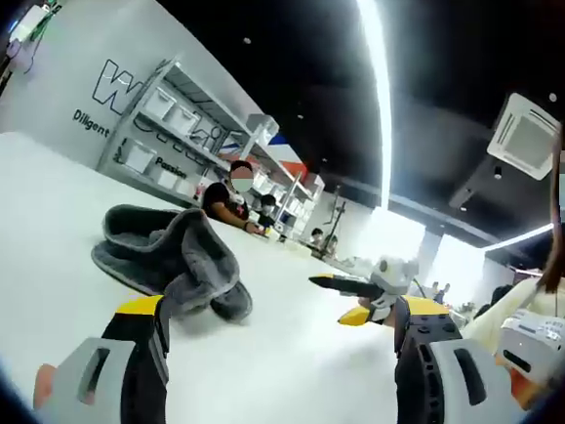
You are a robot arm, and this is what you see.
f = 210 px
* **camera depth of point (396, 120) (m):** 2.49
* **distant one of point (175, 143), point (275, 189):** point (275, 189)
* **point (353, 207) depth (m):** 6.12
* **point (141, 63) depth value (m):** 1.47
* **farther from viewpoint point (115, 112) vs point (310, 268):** point (115, 112)
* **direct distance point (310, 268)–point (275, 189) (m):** 2.59
